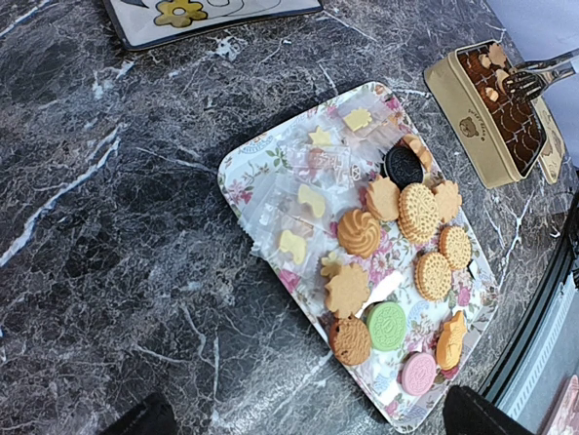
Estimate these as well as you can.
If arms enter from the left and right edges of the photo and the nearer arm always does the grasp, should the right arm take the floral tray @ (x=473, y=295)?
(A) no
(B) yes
B

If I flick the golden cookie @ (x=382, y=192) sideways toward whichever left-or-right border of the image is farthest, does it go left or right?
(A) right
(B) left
B

